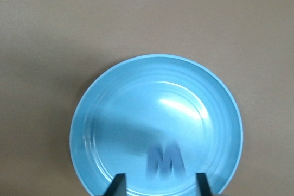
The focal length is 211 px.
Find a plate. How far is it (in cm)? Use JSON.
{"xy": [120, 116], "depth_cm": 24.7}
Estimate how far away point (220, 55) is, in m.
0.261
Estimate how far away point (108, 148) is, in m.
0.249
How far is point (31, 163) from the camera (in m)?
0.244
